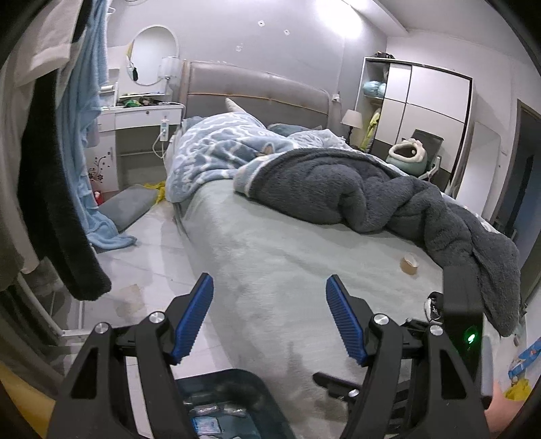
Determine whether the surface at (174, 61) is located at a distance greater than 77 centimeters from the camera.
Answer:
Yes
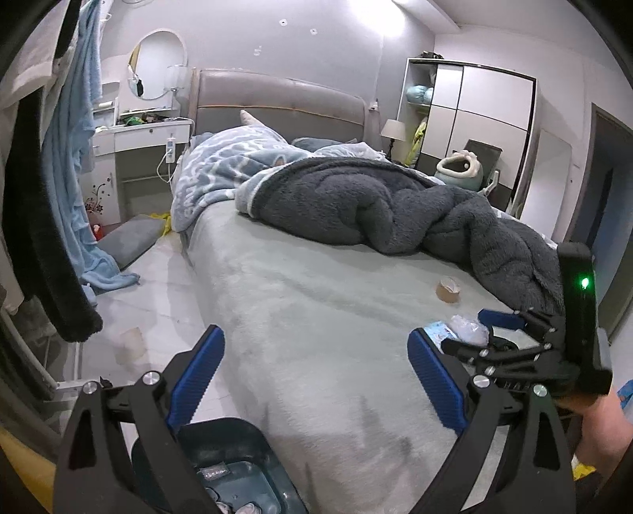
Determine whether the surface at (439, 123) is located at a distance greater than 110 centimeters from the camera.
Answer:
Yes
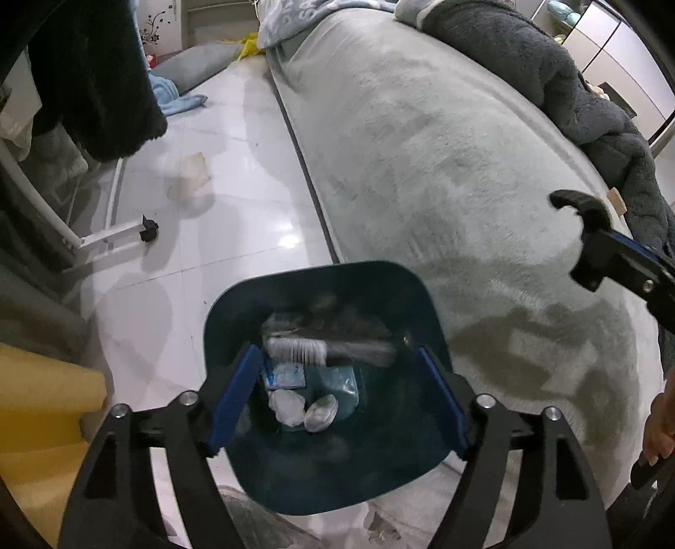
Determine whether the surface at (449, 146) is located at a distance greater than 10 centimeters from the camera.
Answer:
Yes
